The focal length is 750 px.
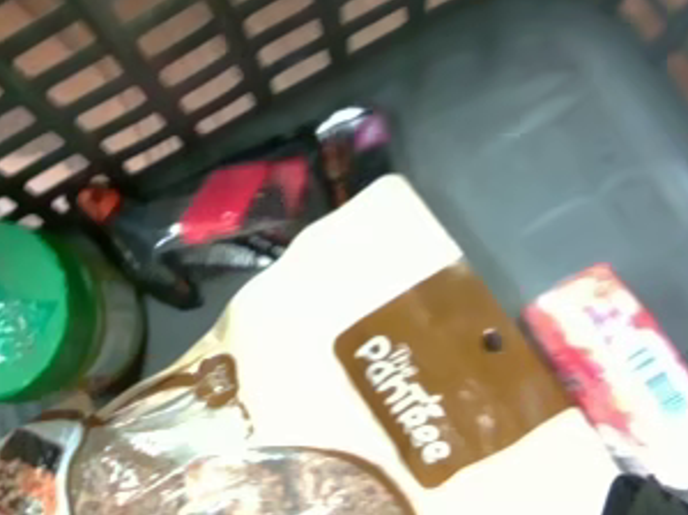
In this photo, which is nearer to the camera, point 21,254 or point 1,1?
point 1,1

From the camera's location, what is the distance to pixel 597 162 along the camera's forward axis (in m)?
0.326

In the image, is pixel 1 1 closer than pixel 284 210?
Yes

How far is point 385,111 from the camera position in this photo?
326 millimetres

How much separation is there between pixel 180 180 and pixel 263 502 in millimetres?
139

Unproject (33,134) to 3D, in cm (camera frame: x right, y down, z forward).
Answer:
(-11.3, -4.5, 25.9)

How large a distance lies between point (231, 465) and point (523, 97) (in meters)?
0.196

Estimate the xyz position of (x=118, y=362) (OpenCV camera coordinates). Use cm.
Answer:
(-9.4, 4.4, 30.1)

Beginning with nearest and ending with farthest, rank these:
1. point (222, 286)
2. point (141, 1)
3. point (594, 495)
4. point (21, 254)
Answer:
point (141, 1)
point (21, 254)
point (594, 495)
point (222, 286)

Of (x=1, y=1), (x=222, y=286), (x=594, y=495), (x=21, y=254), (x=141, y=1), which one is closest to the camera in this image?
(x=1, y=1)

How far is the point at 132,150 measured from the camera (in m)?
0.300

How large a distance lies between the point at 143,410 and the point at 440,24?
20.6 centimetres

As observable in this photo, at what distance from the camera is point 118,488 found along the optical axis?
0.948 ft

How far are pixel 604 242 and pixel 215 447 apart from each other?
178mm

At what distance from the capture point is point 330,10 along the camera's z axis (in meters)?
0.283

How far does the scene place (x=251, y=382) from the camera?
0.300m

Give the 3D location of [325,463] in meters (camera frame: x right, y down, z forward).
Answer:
(-0.008, 0.079, 0.289)

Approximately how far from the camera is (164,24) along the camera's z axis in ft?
0.796

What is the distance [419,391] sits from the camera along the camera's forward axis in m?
0.290

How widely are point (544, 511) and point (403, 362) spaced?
0.074 meters

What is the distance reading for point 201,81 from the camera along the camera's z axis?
11.09 inches

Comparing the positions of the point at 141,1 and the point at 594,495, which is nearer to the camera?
the point at 141,1

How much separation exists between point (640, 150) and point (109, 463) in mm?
251
